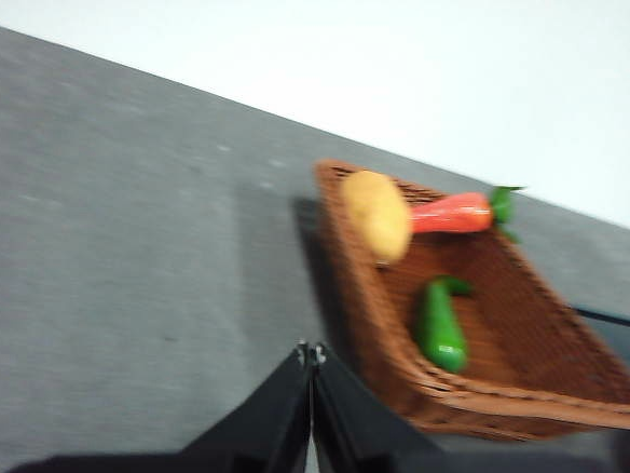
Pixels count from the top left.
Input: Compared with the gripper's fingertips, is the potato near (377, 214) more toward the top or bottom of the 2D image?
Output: Top
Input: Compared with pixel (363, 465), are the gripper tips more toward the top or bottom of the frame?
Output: Top
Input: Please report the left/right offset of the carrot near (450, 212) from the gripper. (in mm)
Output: Right by 133 millimeters
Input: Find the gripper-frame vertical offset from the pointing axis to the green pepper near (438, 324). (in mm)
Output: Down by 90 millimeters
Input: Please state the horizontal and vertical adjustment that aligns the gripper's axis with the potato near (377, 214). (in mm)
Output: Right by 53 millimeters, down by 32 millimeters
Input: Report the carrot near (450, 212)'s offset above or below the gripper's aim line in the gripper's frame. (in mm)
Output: Down by 50 millimeters
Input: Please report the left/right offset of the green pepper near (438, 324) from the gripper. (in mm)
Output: Right by 88 millimeters
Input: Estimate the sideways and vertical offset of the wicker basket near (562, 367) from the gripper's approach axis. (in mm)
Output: Right by 183 millimeters, down by 128 millimeters
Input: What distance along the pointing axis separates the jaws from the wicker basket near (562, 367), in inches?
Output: ~7.7 inches
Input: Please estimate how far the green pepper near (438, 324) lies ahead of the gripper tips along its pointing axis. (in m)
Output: ~0.189 meters
